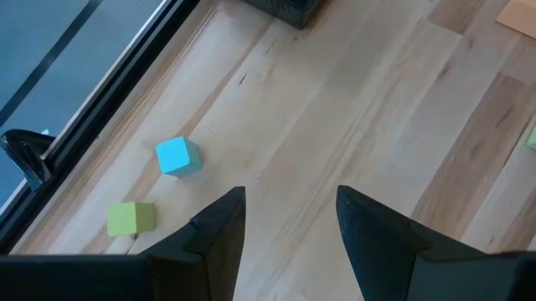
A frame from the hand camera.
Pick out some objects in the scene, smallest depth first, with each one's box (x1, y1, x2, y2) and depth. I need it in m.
- green cube: [107, 202, 156, 237], 0.252 m
- blue cube: [156, 136, 202, 177], 0.256 m

